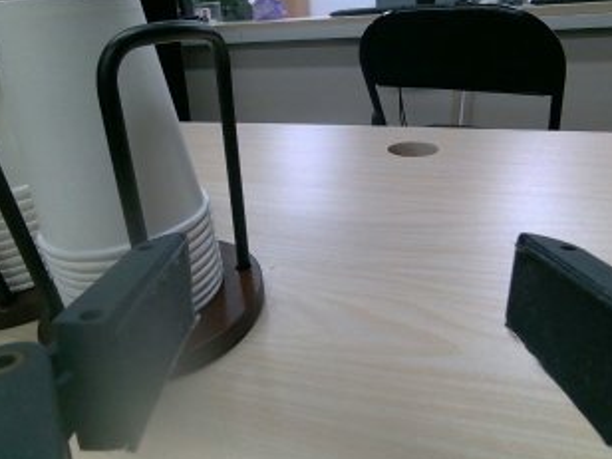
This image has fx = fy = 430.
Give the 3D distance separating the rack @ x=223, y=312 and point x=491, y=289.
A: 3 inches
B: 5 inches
B: 5 inches

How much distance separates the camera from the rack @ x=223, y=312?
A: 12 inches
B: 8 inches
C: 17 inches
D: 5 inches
B: 8 inches

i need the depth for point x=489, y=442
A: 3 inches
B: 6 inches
B: 6 inches

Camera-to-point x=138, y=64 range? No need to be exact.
6 inches.

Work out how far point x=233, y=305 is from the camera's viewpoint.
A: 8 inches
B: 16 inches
A: 8 inches

